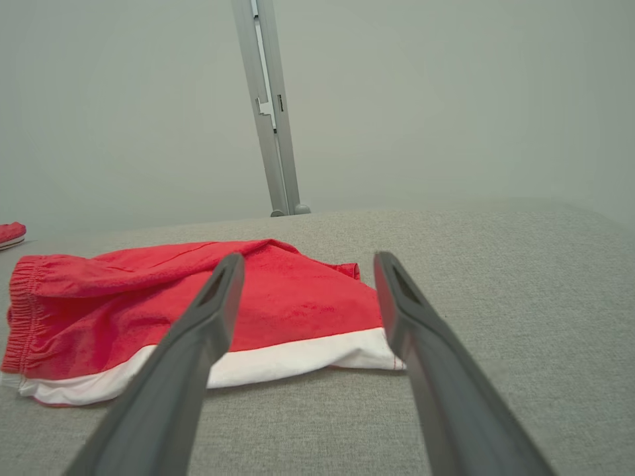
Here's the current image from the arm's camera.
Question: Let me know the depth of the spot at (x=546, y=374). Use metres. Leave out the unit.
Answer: 0.220

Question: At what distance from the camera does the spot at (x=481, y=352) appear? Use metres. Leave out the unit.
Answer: 0.239

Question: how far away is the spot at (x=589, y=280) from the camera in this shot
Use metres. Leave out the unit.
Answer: 0.300

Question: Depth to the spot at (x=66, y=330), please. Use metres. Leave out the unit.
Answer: 0.227

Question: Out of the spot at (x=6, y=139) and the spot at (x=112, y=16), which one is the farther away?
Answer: spot at (x=6, y=139)

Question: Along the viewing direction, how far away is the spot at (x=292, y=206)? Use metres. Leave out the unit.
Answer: 0.835

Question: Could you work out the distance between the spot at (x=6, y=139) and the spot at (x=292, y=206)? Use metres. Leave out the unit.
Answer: 0.726

